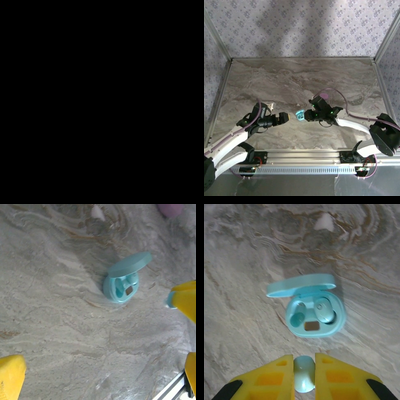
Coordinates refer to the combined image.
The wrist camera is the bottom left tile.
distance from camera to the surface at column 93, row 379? 190 millimetres
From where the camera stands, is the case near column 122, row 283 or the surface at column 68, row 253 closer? The surface at column 68, row 253
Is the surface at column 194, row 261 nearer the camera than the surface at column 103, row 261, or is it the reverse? The surface at column 103, row 261
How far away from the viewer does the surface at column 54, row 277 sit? 159 millimetres
